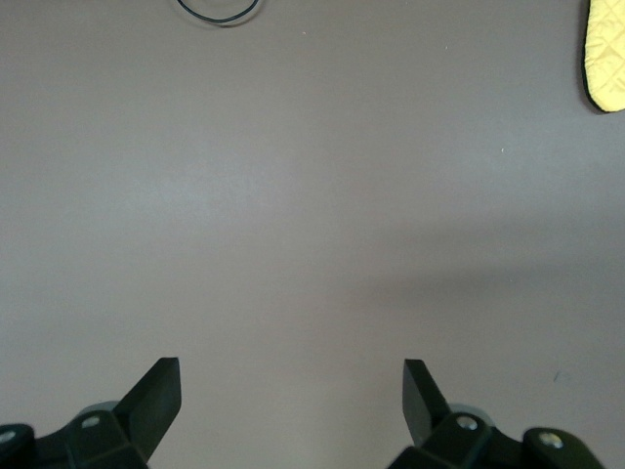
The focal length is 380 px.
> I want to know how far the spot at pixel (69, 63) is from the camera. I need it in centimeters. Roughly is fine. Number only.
60
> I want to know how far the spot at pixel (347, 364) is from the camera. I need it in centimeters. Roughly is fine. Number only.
62
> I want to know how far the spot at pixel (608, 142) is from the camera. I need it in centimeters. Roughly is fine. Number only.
58
